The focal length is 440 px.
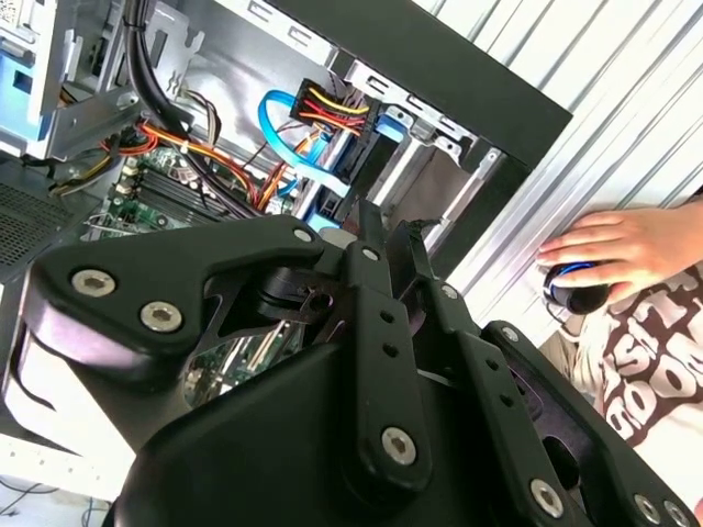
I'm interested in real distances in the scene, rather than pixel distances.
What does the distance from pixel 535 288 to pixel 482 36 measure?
280mm

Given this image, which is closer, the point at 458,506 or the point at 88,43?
the point at 458,506

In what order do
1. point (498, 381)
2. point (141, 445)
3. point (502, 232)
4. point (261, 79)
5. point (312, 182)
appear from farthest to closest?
point (502, 232) → point (261, 79) → point (312, 182) → point (498, 381) → point (141, 445)

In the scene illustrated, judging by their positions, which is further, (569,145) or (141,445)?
(569,145)

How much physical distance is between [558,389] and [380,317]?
1.97 inches

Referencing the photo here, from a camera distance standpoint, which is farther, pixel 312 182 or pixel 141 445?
pixel 312 182

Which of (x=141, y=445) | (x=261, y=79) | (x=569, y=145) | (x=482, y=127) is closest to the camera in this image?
(x=141, y=445)

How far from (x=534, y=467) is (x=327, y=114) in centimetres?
21.3

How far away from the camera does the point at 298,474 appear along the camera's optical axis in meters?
0.06

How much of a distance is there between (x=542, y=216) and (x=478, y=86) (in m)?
0.27

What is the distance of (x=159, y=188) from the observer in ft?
1.34

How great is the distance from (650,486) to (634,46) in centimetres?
42.9

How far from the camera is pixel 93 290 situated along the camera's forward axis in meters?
0.07

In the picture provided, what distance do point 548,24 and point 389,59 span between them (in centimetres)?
23.9

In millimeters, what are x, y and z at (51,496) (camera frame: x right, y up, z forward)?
(-1270, -1003, 1825)

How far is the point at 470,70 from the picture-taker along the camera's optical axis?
0.743ft

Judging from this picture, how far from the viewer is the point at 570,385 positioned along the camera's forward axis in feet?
0.35

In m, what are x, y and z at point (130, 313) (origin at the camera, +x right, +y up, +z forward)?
(-0.034, -0.008, 0.067)

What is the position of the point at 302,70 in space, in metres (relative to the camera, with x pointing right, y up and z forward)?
(-0.042, 0.168, 0.383)

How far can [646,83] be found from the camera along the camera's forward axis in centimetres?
39.9

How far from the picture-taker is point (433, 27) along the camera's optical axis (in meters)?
0.22

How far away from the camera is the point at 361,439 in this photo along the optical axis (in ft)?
0.20

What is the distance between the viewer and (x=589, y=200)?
455 millimetres
